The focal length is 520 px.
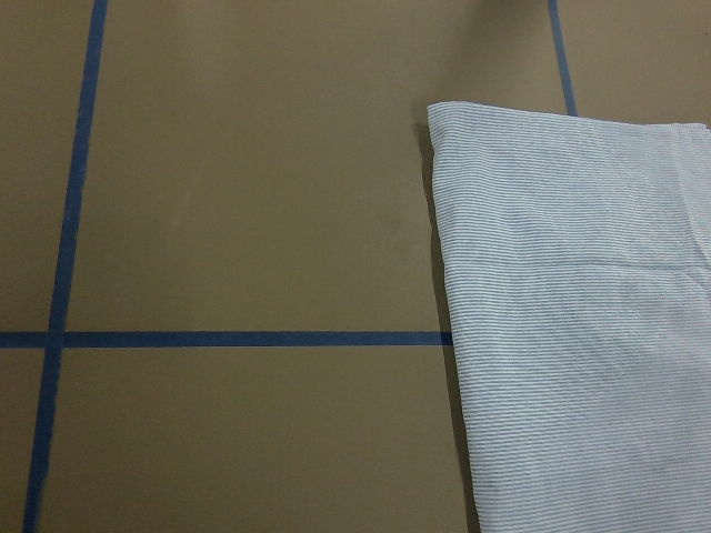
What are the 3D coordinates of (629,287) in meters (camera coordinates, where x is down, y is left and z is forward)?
(0.014, -0.216, 0.409)

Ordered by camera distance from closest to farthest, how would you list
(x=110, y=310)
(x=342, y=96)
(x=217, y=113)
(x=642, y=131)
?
(x=110, y=310) → (x=217, y=113) → (x=342, y=96) → (x=642, y=131)

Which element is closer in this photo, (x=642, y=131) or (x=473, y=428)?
(x=473, y=428)

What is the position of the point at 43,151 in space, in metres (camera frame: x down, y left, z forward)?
(-0.079, 0.208, 0.344)

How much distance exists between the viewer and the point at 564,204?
419 millimetres

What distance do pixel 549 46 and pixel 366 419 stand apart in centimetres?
37.3

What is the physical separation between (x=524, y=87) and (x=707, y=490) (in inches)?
13.65

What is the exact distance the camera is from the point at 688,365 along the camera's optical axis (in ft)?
1.309

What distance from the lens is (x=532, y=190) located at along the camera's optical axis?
416 millimetres

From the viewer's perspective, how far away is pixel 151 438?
12.15 inches

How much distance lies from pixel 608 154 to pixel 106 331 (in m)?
0.417

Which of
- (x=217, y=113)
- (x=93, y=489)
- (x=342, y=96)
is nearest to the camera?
(x=93, y=489)

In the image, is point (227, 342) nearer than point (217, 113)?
Yes

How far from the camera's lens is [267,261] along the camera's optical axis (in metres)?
0.356

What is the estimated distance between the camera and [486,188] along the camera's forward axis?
0.404 meters

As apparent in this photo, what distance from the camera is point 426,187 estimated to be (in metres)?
0.401

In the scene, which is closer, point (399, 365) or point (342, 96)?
point (399, 365)

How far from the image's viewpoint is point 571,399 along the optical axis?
0.370 meters

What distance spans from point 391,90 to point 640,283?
0.830 feet

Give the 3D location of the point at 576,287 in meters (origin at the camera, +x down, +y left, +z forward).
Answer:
(0.013, -0.169, 0.398)

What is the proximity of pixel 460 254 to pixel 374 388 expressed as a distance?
0.384ft

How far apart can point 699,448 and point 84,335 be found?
0.434 m

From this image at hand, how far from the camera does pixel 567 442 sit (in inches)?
14.12
